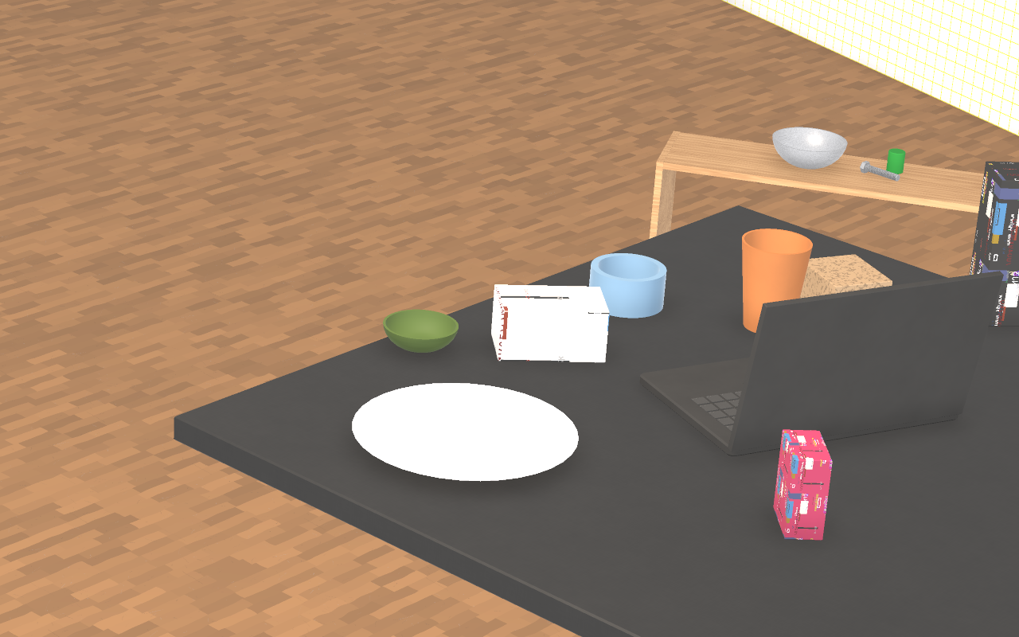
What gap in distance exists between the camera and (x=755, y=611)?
100.93 inches

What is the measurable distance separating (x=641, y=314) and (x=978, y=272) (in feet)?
1.408

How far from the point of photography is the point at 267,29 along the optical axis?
23.834ft

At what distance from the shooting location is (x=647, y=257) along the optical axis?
3280mm

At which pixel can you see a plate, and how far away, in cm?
(465, 431), 288.3 cm

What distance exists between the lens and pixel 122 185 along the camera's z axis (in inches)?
238.84

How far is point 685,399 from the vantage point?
9.784 feet

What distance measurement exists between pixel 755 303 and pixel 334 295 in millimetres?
2452

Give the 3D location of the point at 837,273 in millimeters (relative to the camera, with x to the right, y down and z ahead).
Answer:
(400, -55, 3226)

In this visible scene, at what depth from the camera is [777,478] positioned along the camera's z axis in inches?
108.48

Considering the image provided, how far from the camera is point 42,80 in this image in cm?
672.7

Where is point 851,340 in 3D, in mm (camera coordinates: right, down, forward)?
(369, 24, 2857)

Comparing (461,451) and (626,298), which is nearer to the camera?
(461,451)

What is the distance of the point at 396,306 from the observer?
5.516 meters

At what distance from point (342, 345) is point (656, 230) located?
940mm

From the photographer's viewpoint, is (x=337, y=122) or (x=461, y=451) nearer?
(x=461, y=451)

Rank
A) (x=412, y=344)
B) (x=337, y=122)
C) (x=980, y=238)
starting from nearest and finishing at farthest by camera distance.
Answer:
(x=412, y=344)
(x=980, y=238)
(x=337, y=122)

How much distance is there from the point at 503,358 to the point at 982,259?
63.4cm
